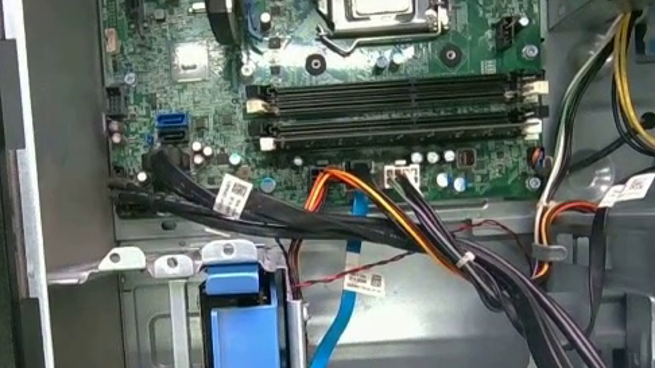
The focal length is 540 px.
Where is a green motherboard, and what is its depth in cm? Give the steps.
Position in the image: (167, 64)
Endpoints: (105, 66), (542, 66)
Apparent span = 542 - 105 = 437 px
True span ≈ 24.6 cm
Depth = focal length · true span / apparent span = 540 · 24.6 / 437 = 30.4 cm
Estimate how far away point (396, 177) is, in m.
0.278
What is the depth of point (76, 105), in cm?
25.3
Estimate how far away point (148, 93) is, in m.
0.305
